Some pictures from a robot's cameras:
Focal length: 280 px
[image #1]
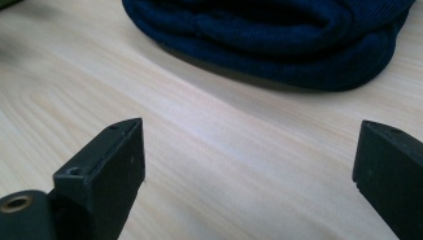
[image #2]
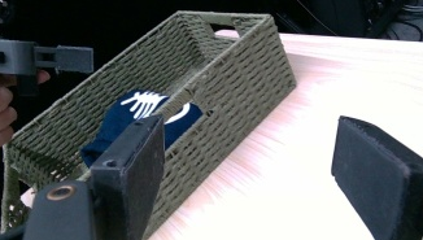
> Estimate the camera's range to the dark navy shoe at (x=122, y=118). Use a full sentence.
The scene depth at the dark navy shoe at (x=122, y=118) is 47.4 cm.
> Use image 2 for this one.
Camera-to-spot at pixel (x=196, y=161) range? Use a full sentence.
The camera sees the spot at pixel (x=196, y=161) at a depth of 35.6 cm.
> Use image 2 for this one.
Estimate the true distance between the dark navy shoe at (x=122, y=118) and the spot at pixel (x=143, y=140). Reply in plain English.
Straight-line distance, the dark navy shoe at (x=122, y=118) to the spot at pixel (x=143, y=140): 42.4 cm.
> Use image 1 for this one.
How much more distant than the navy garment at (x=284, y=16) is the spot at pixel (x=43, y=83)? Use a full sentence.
From the viewpoint, the spot at pixel (x=43, y=83) is farther than the navy garment at (x=284, y=16) by approximately 6.7 cm.
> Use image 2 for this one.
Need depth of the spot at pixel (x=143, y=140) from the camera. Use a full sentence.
Looking through the camera, the spot at pixel (x=143, y=140) is about 7.0 cm away.
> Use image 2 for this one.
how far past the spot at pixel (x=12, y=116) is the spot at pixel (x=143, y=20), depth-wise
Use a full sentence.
Measured from the camera, the spot at pixel (x=143, y=20) sits behind the spot at pixel (x=12, y=116) by 86.0 cm.
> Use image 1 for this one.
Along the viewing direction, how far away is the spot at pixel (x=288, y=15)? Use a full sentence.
The range from the camera to the spot at pixel (x=288, y=15) is 14.7 cm.
